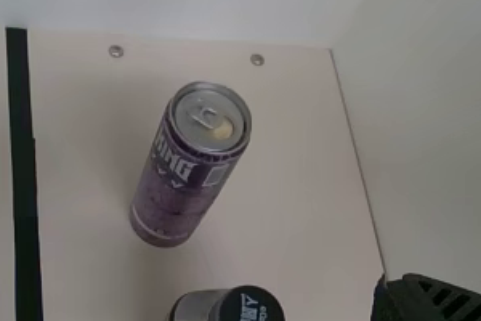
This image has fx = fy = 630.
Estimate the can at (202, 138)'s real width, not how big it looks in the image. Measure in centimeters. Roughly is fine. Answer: Roughly 5 centimetres
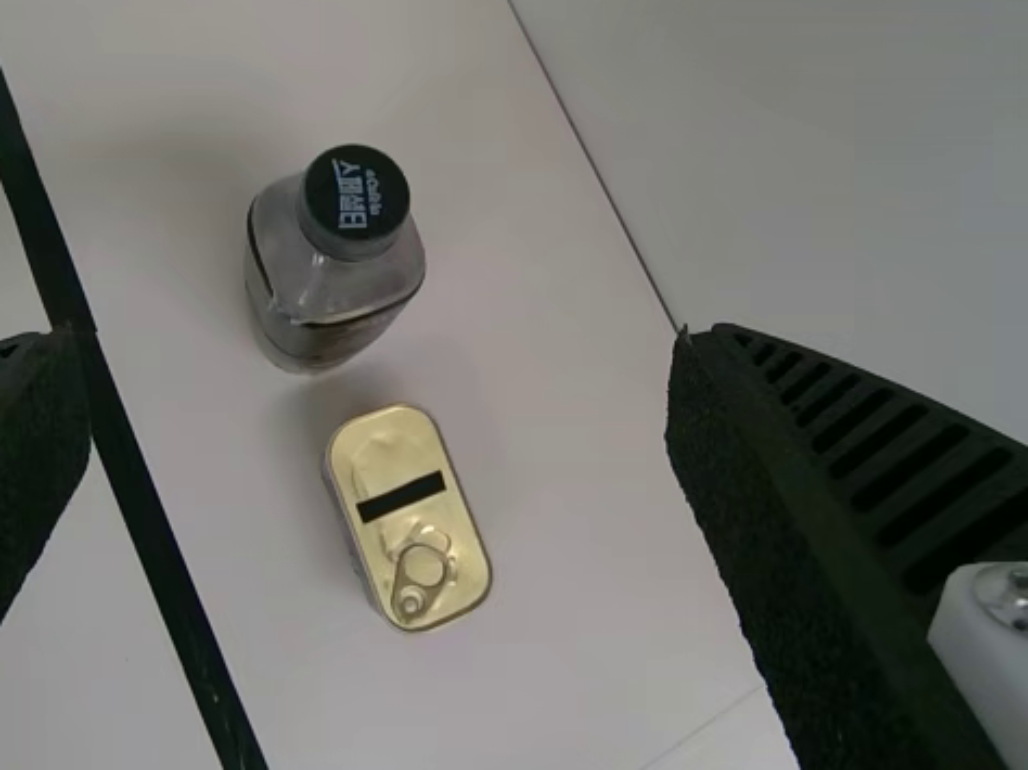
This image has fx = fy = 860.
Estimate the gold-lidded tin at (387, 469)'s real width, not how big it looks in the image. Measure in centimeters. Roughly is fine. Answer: Roughly 6 centimetres
